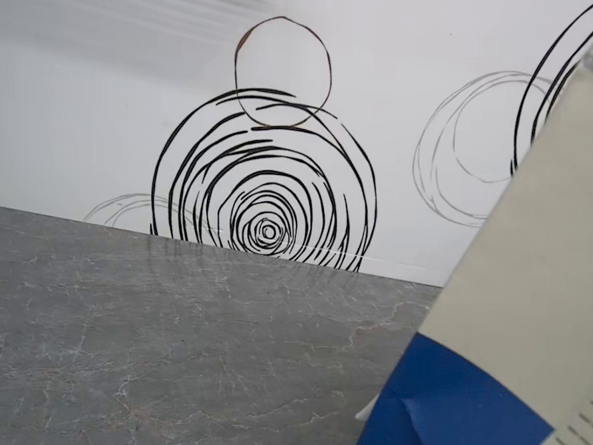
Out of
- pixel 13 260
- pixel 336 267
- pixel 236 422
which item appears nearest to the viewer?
pixel 236 422

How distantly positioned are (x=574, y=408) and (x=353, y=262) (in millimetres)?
556

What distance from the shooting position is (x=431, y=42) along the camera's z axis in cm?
58.3

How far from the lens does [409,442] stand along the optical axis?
0.483ft

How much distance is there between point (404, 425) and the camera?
0.15 metres

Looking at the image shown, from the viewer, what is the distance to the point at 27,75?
0.53 metres

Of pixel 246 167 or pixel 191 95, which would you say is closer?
pixel 191 95

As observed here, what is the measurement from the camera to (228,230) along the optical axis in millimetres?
625

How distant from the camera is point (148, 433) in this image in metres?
0.31

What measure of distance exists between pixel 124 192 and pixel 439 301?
0.53 m

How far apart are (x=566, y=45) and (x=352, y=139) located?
27.0 centimetres

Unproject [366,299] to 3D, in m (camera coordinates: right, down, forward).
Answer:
(0.087, 0.094, 0.568)

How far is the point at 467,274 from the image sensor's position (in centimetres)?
13.5

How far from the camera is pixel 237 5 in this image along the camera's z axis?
0.54 metres

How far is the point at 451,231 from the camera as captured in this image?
26.68 inches

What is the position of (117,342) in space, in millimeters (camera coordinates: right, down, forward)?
(-162, 102, 383)

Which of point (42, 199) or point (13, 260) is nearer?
point (13, 260)

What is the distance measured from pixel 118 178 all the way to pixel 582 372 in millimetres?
565

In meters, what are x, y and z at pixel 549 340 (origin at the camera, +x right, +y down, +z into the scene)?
(0.067, 0.030, 0.121)

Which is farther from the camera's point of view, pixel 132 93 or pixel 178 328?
pixel 132 93

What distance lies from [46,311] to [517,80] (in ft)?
1.97

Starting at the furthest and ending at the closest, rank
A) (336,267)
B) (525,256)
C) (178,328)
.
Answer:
1. (336,267)
2. (178,328)
3. (525,256)

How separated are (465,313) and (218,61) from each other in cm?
49.2
